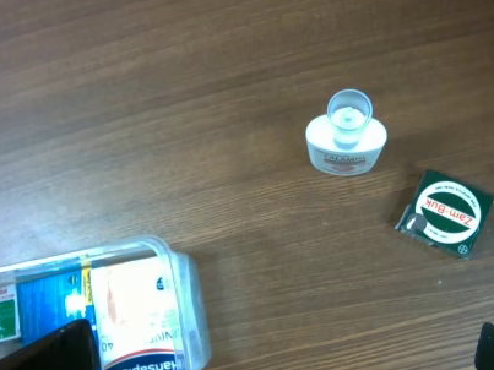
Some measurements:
(1) If the small white-capped bottle seen at (x=345, y=134) and the dark green square Zam-Buk packet seen at (x=445, y=213) are sorted by x with reverse=True, which ends up last, the small white-capped bottle seen at (x=345, y=134) or the dark green square Zam-Buk packet seen at (x=445, y=213)?
Solution: the small white-capped bottle
(2) Would moving the small white-capped bottle seen at (x=345, y=134) a bit to the right, as the camera sees it, bring it sideways closer to the dark green square Zam-Buk packet seen at (x=445, y=213)?
Solution: yes
(3) If y coordinates were measured upward from the bottom edge of the photo, which of the dark green square Zam-Buk packet seen at (x=445, y=213) or the small white-capped bottle seen at (x=345, y=134) would have the larger y?
Solution: the small white-capped bottle
(4) On which side should I place a label so it sits over the container seen at (x=141, y=246), left or right?
Solution: left
